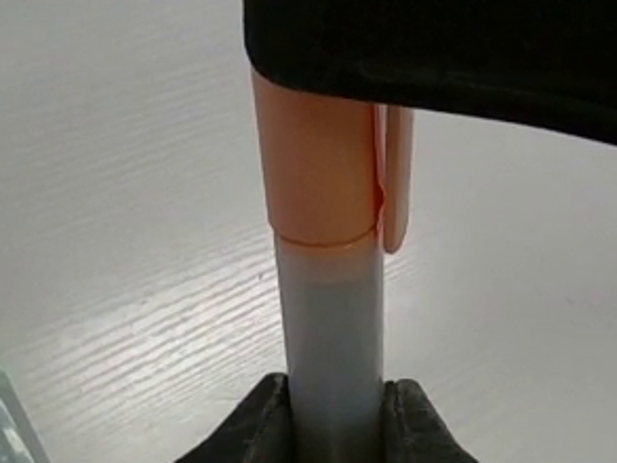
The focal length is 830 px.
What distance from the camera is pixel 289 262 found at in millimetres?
115

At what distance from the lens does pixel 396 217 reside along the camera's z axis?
11.5 centimetres

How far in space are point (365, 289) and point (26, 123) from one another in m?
0.292

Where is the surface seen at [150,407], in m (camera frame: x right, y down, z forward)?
(-0.061, 0.069, 0.323)

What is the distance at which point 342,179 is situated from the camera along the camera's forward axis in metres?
0.106

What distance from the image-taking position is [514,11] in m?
0.076

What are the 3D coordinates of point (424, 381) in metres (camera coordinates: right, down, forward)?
(0.050, 0.065, 0.351)

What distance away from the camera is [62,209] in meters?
0.356

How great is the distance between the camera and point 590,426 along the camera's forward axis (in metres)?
0.356

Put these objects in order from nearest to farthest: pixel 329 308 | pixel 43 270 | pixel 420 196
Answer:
1. pixel 329 308
2. pixel 43 270
3. pixel 420 196

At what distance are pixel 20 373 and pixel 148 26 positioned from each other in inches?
7.06

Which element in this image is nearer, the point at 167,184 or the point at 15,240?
the point at 15,240

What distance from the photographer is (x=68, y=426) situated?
0.314 meters

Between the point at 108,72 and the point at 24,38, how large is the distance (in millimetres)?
40

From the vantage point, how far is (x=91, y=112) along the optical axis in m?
0.380

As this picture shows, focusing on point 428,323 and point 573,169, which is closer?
point 428,323

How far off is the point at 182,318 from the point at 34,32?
0.505ft

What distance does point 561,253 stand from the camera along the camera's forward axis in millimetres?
397

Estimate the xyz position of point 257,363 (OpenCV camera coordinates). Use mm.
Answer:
(-21, 55, 341)

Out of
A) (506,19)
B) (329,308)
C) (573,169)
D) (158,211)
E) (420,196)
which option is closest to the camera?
(506,19)

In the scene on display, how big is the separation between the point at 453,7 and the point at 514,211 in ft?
1.105

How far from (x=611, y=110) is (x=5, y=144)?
1.081 ft

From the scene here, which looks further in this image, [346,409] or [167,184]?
[167,184]
